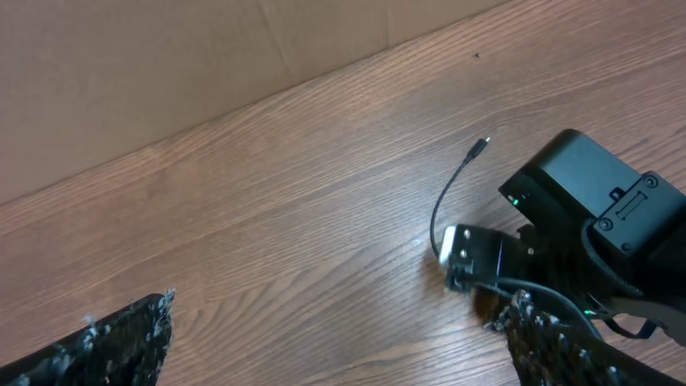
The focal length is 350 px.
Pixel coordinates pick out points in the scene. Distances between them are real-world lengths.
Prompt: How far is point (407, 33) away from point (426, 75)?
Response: 68 mm.

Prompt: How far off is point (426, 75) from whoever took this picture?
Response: 488 mm.

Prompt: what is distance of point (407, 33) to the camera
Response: 496 mm.

